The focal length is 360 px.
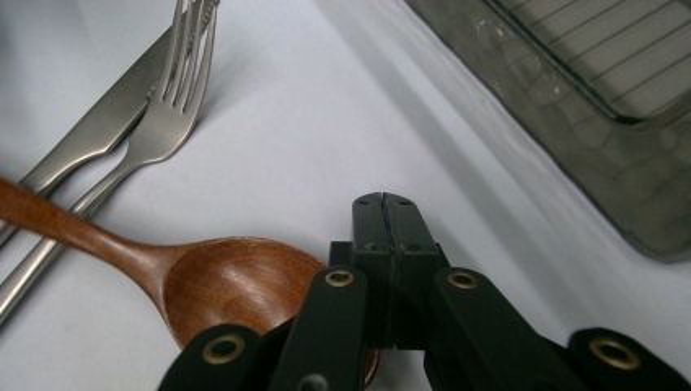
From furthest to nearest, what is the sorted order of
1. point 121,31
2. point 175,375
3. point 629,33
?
point 121,31, point 629,33, point 175,375

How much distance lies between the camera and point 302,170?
12.6 cm

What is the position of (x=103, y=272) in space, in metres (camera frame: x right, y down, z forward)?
(-0.083, 0.027, 0.121)

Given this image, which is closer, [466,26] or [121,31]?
[466,26]

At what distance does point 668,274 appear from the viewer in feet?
0.331

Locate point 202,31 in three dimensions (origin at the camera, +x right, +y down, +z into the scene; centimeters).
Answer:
(-6.2, -7.1, 15.3)

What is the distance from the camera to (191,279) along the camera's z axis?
0.105 m

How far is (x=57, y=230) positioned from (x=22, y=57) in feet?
0.353

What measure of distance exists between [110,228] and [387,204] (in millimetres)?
102

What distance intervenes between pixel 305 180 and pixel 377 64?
0.055 metres

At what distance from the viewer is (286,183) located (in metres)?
0.125

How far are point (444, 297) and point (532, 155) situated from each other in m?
0.078

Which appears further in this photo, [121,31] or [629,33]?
[121,31]

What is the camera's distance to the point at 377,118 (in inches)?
5.12

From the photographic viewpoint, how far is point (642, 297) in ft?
0.327

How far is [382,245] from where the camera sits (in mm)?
75

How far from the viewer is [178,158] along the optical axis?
0.134 metres

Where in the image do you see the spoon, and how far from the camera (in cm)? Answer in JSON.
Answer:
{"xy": [228, 281], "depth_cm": 10.8}
